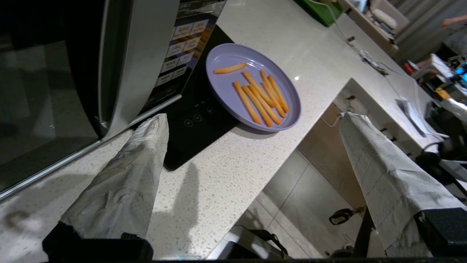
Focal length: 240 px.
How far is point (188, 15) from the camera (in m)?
0.192
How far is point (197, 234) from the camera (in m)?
0.263
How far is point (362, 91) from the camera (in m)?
0.696
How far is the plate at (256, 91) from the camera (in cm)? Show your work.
Actual size ≈ 19.1 cm
Edges: (210, 51), (294, 124)
Size in the image = sqrt((294 - 210)^2 + (124 - 51)^2) = 111 px
Distance = focal length * actual size / size in the image = 240 * 19.1 / 111 = 41.3 cm
